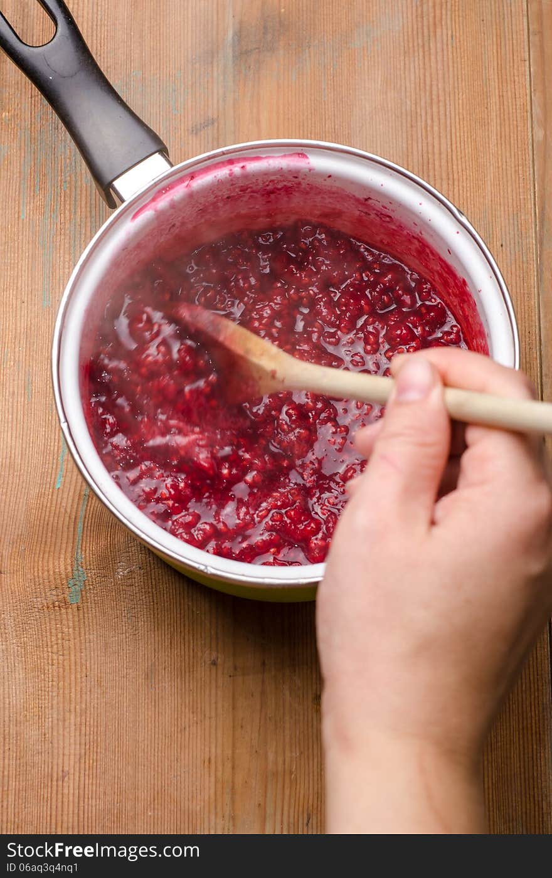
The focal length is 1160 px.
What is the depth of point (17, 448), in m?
0.527
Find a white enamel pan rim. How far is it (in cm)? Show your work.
Pixel: (111, 490)
Endpoints: (140, 539), (350, 149)
Size in the image = sqrt((350 - 140)^2 + (539 - 149)^2) = 443 px
Actual size ≈ 16.5 cm
Distance = focal length * actual size / size in the image = 1160 * 16.5 / 443 = 43.2 cm
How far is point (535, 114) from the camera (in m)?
0.547
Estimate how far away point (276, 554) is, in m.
0.470
